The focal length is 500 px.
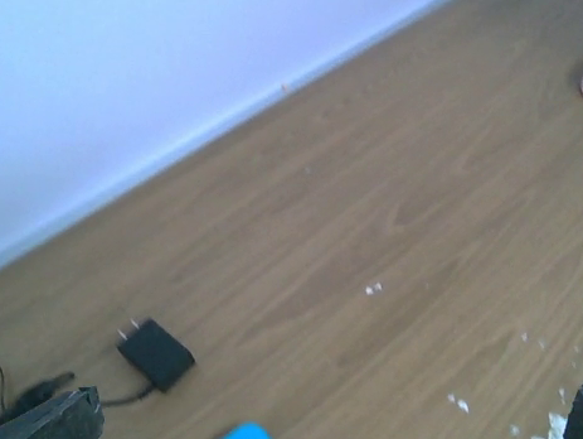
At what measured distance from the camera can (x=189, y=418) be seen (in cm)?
37.8

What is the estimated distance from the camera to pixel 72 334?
429 mm

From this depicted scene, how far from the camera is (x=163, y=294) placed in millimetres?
449

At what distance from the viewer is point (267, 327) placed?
0.423 metres

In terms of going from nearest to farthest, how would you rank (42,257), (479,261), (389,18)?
(479,261) → (42,257) → (389,18)

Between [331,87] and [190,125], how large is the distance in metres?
0.183

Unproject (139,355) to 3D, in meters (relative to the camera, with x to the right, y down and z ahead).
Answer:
(-0.117, 0.105, 0.385)

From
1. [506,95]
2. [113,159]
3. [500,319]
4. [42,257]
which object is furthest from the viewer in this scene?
[506,95]

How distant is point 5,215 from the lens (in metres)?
0.481

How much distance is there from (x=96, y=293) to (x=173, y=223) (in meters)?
0.097

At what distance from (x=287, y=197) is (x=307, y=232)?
0.166ft

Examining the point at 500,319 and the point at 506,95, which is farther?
the point at 506,95

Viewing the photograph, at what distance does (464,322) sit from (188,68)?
1.212 feet

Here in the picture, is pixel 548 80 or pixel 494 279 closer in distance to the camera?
pixel 494 279

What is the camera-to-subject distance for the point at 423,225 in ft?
1.578

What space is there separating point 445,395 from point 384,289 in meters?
0.105

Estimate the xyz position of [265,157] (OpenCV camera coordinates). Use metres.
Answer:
(-0.028, -0.068, 0.554)

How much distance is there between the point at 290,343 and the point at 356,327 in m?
0.059

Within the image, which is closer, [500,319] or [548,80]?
[500,319]

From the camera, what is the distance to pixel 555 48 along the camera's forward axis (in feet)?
2.163

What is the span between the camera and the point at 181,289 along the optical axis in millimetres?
451

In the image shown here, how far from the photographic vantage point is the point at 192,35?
507mm

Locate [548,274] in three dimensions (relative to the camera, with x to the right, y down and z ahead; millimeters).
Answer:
(237, 50, 438)
